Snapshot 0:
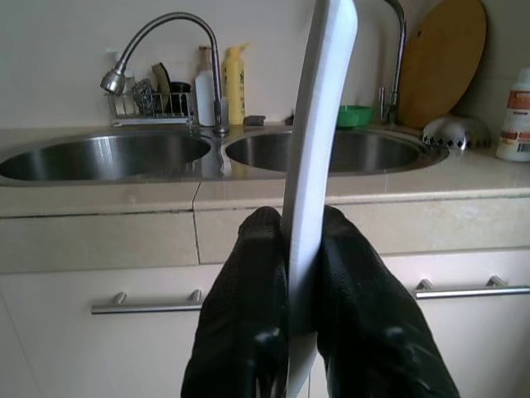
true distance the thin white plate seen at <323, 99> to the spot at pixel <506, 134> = 55.8 cm
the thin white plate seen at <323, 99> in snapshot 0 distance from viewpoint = 6.8 cm
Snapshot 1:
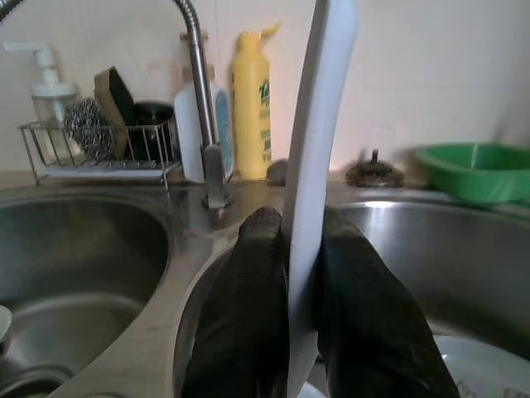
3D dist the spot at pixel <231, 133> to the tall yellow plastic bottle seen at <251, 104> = 5.3 cm
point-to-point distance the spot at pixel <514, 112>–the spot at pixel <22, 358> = 67.7 cm
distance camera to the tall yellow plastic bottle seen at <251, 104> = 42.2 cm
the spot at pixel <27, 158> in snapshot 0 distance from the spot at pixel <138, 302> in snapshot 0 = 43.4 cm
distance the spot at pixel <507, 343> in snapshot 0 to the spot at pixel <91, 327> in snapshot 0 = 57.1 cm
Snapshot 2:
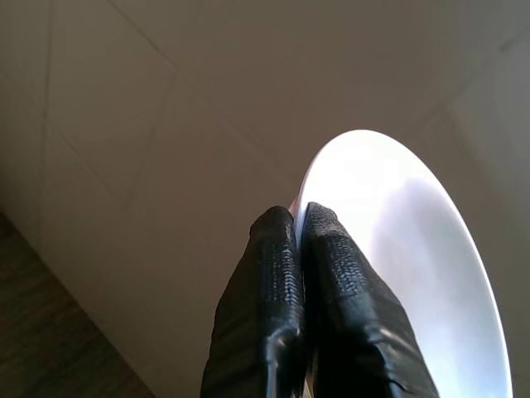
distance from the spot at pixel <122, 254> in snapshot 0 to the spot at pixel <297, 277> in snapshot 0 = 36.0 cm
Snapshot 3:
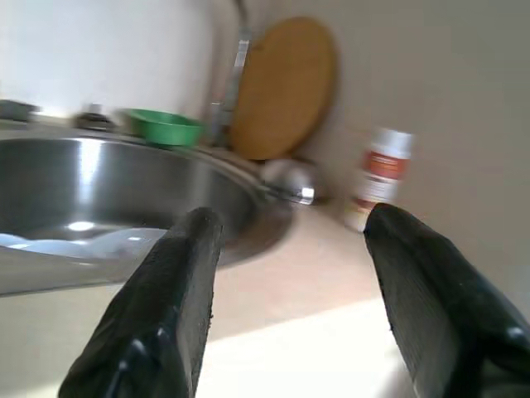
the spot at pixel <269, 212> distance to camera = 42.5 cm
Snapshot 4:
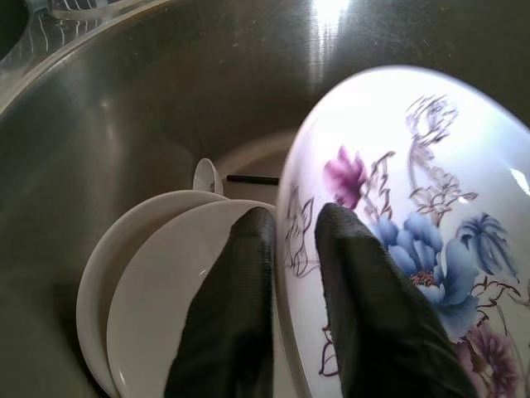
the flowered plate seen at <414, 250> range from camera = 15.3 cm
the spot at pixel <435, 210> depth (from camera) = 16.6 cm
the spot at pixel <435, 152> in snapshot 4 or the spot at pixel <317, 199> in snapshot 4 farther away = the spot at pixel <435, 152> in snapshot 4
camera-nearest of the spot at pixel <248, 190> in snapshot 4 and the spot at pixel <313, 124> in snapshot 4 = the spot at pixel <313, 124> in snapshot 4
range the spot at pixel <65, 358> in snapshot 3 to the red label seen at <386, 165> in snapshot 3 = 34.3 cm
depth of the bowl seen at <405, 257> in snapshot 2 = 18.1 cm
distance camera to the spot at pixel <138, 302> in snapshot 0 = 41.6 cm
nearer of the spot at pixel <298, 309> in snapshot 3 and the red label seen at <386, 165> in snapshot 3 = the spot at pixel <298, 309> in snapshot 3
